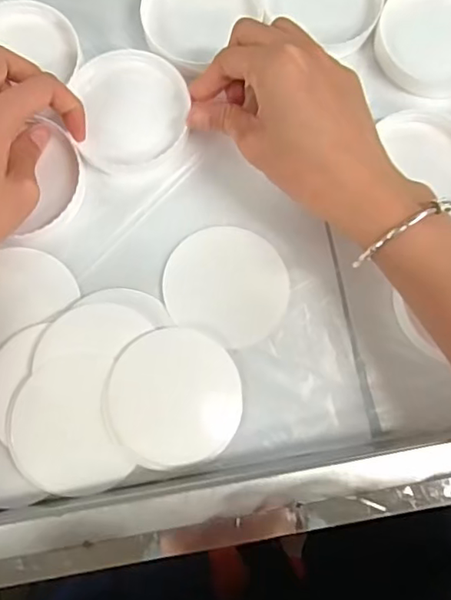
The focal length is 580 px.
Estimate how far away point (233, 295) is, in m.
0.339
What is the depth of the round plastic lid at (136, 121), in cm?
36.2
